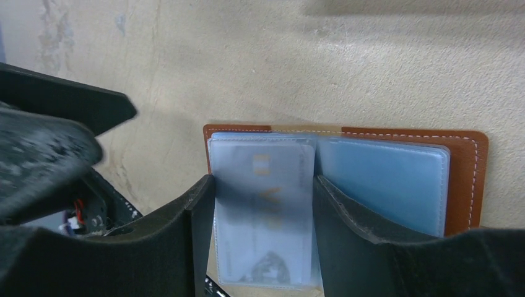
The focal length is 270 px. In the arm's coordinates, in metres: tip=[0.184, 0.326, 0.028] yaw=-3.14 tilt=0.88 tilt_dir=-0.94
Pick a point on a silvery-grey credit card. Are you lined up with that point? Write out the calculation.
Silvery-grey credit card: pixel (263, 165)
Spot straight below the gripper: (264, 180)
Error right in the picture: about 0.004 m
Error up in the picture: about 0.010 m
Picture right, in the arm's axes = (cos(yaw), sin(yaw)) = (cos(-3.14), sin(-3.14)) = (-1.000, -0.002)
Picture up, in the arm's axes = (-sin(yaw), cos(yaw)) = (0.002, -1.000)
Move = error right * picture right + error up * picture up = 0.004 * (-1.000, -0.002) + 0.010 * (0.002, -1.000) = (-0.004, -0.010) m
New position = tip + move = (0.184, 0.326) + (-0.004, -0.010) = (0.180, 0.316) m
Distance to move = sqrt((-0.004)^2 + (-0.010)^2) = 0.011 m
Lined up (within 0.02 m)? 0.011 < 0.02, so yes
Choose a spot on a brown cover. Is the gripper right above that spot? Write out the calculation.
Brown cover: pixel (465, 142)
Spot straight below the gripper: (264, 180)
Error right in the picture: about 0.088 m
Error up in the picture: about 0.028 m
Picture right, in the arm's axes = (cos(yaw), sin(yaw)) = (cos(-3.14), sin(-3.14)) = (-1.000, -0.002)
Picture up, in the arm's axes = (-sin(yaw), cos(yaw)) = (0.002, -1.000)
Move = error right * picture right + error up * picture up = 0.088 * (-1.000, -0.002) + 0.028 * (0.002, -1.000) = (-0.088, -0.028) m
New position = tip + move = (0.184, 0.326) + (-0.088, -0.028) = (0.096, 0.298) m
Distance to move = sqrt((-0.088)^2 + (-0.028)^2) = 0.092 m
Lined up (within 0.02 m)? 0.092 >= 0.02, so no
